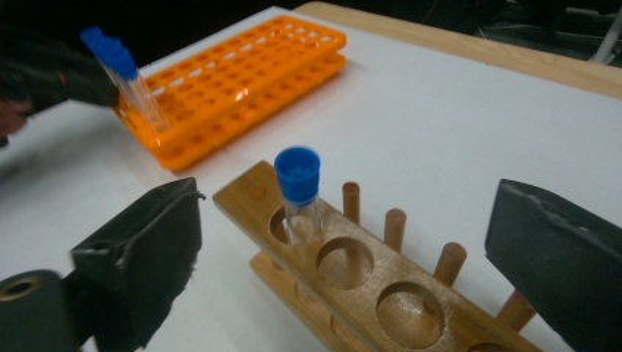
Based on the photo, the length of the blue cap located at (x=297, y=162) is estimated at 21 millimeters.
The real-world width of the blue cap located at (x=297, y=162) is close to 14 millimeters.
